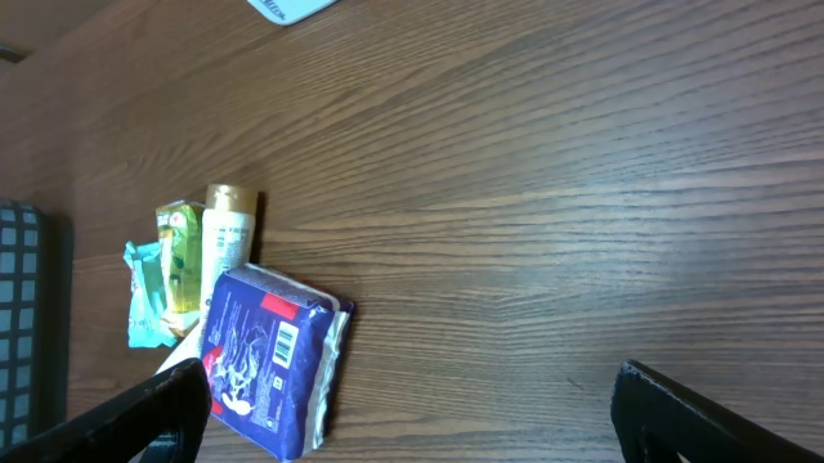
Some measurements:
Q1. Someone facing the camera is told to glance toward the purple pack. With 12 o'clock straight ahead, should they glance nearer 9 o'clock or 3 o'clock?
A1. 3 o'clock

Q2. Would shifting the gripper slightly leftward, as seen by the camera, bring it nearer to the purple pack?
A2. yes

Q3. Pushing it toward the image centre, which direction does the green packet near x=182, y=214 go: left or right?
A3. right

